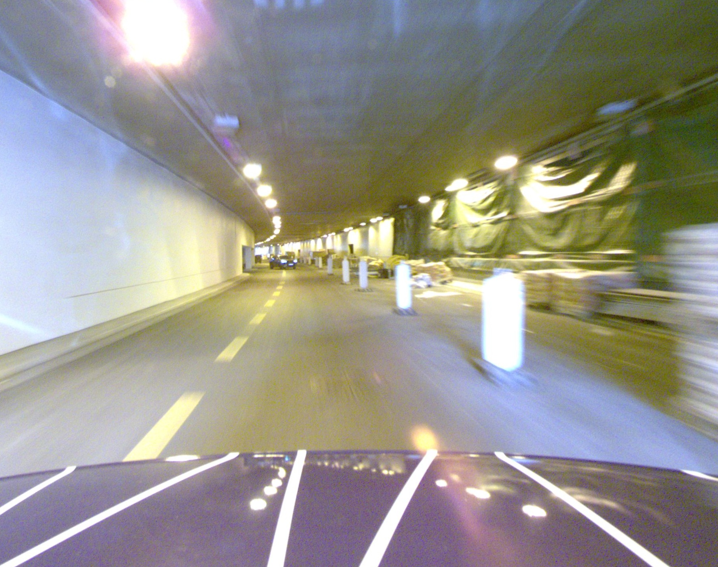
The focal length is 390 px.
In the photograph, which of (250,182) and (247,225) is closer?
(250,182)

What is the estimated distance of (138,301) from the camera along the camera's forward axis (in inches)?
380

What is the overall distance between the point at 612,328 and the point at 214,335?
806 cm

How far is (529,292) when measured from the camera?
1037cm

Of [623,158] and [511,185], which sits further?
[511,185]

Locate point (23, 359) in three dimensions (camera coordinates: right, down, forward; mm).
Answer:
(-5340, 1222, 5483)

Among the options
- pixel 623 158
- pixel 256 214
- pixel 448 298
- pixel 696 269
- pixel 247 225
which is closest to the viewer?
pixel 696 269

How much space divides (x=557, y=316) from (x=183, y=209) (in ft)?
39.7

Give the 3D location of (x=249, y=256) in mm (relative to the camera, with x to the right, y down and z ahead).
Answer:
(-11768, -2867, 39669)

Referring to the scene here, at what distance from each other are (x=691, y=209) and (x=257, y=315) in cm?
955

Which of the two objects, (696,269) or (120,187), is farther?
(120,187)

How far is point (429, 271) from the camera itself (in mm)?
17405

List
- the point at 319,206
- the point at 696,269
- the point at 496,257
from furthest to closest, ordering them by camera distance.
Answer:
the point at 319,206 → the point at 496,257 → the point at 696,269

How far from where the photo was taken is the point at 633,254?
9.22 metres

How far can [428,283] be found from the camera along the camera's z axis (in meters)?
16.5

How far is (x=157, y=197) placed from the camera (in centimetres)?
1089

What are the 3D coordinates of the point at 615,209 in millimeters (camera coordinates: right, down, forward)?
(5814, -1738, 9794)

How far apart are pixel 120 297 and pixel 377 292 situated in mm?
9746

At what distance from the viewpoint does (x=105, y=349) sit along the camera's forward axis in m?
6.65

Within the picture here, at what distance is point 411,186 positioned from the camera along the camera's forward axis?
1725cm

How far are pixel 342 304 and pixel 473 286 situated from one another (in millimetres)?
7179

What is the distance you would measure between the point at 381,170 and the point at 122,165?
803cm

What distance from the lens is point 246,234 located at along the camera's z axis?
31.9 meters
